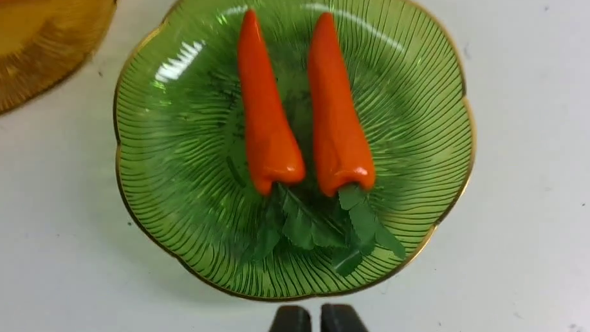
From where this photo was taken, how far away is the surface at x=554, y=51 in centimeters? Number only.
46.0
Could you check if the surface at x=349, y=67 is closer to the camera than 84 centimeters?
yes
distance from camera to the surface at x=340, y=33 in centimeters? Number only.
45.5
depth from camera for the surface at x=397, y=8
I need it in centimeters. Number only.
43.5
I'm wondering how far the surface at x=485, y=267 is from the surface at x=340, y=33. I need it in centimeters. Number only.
20.5
